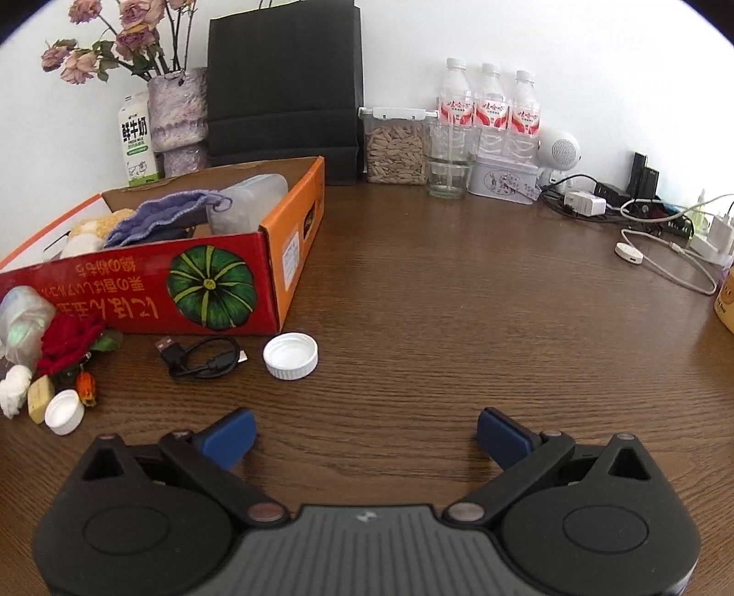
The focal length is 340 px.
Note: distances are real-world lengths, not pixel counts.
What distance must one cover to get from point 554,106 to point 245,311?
2.097 ft

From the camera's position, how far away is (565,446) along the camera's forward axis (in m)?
0.076

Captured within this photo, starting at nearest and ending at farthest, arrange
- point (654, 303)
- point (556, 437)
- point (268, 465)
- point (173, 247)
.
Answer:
point (556, 437)
point (268, 465)
point (173, 247)
point (654, 303)

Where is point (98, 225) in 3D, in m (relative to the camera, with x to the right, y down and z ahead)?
(-0.291, -0.114, 0.270)

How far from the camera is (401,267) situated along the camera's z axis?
0.922 feet

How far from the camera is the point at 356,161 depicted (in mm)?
479

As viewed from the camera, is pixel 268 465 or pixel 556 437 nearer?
pixel 556 437

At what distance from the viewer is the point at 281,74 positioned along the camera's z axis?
0.401 m

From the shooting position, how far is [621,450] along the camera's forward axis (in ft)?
0.224

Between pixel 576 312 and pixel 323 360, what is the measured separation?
19.7 centimetres

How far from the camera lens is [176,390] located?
17.1 cm

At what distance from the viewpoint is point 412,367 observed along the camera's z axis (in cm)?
18.9

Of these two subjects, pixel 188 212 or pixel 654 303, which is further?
pixel 654 303

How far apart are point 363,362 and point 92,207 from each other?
43.3 cm

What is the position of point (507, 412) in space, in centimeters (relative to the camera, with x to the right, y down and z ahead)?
(7.2, 4.2, 16.3)

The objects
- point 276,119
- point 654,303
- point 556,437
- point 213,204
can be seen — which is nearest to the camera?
point 556,437

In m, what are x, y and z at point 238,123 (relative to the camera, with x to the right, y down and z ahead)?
(-0.209, -0.337, 0.450)

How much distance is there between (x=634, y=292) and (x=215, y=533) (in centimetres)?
37.1

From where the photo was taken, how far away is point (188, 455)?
0.072 m

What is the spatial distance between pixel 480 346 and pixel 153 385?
0.659 ft

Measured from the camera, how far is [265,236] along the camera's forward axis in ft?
0.551

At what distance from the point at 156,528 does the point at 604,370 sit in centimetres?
23.8

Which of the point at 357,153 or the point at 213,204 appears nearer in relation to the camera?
the point at 213,204
